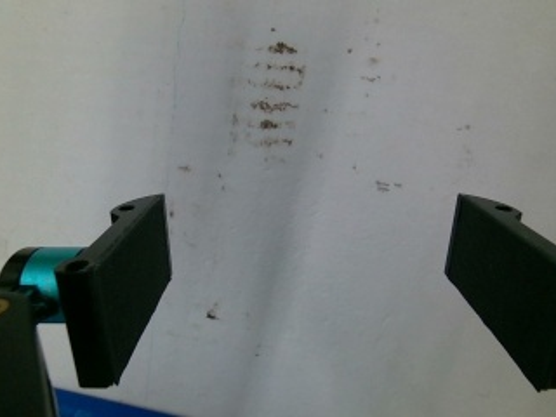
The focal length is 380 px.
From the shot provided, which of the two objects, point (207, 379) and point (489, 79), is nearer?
point (489, 79)

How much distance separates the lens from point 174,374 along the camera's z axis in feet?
0.888

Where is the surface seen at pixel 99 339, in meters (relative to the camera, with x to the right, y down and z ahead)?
(-0.034, 0.025, 0.071)

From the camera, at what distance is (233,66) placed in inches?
8.88

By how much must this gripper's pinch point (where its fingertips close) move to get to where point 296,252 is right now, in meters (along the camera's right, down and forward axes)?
(0.003, 0.021, 0.133)

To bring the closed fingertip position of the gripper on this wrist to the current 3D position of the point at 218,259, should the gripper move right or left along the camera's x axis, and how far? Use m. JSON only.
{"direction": "left", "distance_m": 0.049}

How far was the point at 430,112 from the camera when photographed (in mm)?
224

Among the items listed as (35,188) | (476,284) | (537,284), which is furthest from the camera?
(35,188)

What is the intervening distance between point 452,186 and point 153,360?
0.235 m

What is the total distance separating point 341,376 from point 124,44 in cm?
25.9

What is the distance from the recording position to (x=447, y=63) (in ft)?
0.715

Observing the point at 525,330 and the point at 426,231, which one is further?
the point at 426,231

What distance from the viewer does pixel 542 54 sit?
214 mm

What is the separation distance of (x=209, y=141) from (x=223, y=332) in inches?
5.15

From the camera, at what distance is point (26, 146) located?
0.244 m

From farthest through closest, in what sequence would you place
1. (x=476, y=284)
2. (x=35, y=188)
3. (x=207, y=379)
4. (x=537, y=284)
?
(x=207, y=379) > (x=35, y=188) > (x=476, y=284) > (x=537, y=284)

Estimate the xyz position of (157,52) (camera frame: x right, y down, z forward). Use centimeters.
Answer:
(-7.3, -9.4, 22.7)

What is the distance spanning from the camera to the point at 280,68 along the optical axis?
0.735ft

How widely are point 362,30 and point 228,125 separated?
0.096m

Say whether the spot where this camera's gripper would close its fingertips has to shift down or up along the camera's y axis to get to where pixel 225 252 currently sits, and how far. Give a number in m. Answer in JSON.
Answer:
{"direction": "down", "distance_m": 0.022}

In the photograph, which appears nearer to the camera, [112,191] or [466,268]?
[466,268]

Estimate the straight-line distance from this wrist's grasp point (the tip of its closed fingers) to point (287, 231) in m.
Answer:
0.131

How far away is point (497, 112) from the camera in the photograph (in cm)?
22.1

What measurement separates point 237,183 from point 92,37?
124 mm

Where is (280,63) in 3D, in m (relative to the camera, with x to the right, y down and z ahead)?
(0.001, -0.086, 0.223)

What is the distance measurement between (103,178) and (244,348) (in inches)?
5.87

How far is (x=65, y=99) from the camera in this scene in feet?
0.774
